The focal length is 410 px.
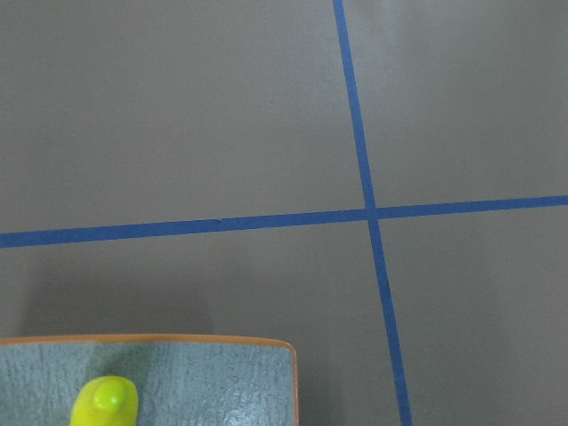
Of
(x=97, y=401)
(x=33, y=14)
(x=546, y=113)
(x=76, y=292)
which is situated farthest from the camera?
(x=546, y=113)

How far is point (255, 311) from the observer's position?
1.043 ft

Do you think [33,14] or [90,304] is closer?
[90,304]

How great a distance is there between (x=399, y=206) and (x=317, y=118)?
108 mm

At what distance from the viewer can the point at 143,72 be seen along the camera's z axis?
0.33 meters

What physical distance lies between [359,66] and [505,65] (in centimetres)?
17.6

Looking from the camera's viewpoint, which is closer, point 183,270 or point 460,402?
point 183,270

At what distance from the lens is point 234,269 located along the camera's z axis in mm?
320

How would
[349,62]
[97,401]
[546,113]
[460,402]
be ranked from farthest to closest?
[546,113]
[349,62]
[460,402]
[97,401]

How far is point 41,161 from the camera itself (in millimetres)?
297

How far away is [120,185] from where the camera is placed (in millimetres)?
309

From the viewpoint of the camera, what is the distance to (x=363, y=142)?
0.38m

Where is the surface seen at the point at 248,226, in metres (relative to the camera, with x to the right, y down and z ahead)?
(-0.029, 0.010, 0.330)

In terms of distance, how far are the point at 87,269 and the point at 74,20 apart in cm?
19.6

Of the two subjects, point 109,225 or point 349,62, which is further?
point 349,62

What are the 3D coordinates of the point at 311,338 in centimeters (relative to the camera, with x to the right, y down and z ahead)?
(2.2, 9.8, 32.6)

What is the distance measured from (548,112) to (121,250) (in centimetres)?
45.5

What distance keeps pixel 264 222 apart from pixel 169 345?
0.419 ft

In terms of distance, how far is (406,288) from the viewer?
357 millimetres

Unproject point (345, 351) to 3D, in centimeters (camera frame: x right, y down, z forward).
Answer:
(5.0, 10.9, 33.1)

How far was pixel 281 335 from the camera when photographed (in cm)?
32.0

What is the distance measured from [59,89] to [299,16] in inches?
8.55

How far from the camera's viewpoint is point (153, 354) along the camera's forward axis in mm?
239
